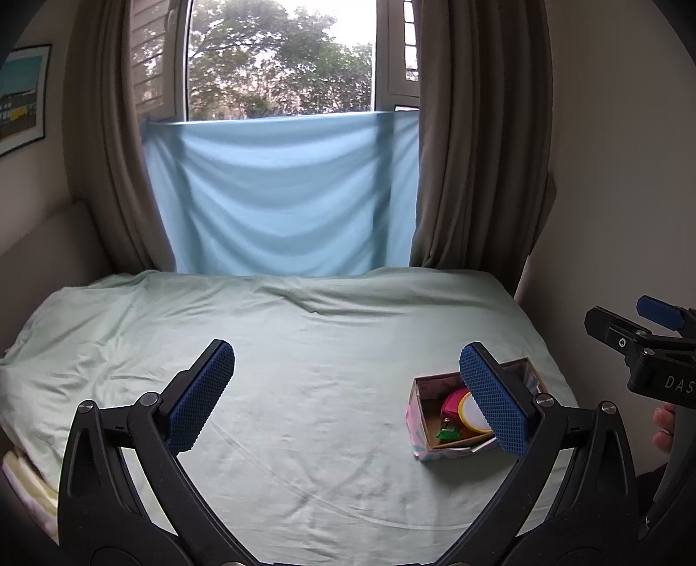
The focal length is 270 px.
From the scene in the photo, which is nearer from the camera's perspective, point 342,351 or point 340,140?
point 342,351

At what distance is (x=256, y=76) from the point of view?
2.853ft

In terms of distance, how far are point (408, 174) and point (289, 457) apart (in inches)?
42.65

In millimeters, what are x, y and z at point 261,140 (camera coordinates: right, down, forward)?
(-359, -537, 970)

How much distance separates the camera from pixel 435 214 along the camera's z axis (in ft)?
3.024

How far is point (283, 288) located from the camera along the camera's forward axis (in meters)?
0.929

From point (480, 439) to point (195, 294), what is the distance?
102.3 centimetres

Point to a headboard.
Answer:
(38, 247)

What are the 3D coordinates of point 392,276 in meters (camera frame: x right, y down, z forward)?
(0.156, 0.016, 0.965)

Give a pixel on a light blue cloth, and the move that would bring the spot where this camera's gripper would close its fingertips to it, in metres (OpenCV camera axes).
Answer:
(283, 195), offset (-0.279, -0.359, 0.962)

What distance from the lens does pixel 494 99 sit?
73.2cm

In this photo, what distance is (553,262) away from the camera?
823 millimetres

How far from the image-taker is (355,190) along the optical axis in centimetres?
109.9

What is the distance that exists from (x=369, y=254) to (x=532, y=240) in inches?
29.53

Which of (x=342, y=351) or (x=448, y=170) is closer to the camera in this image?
(x=342, y=351)

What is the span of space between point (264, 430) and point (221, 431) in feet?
0.357

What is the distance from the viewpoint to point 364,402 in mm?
592

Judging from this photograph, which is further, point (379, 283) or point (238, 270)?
point (238, 270)

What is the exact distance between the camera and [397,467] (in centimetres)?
44.2
